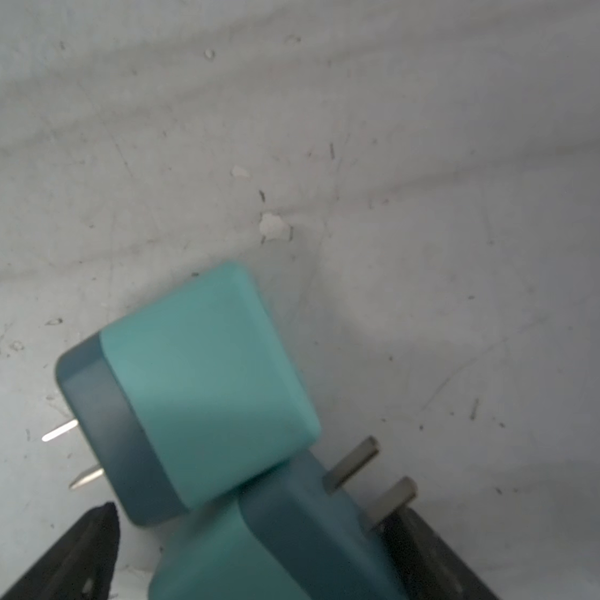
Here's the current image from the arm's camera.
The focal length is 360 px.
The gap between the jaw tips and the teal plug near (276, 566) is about 0.9 in.
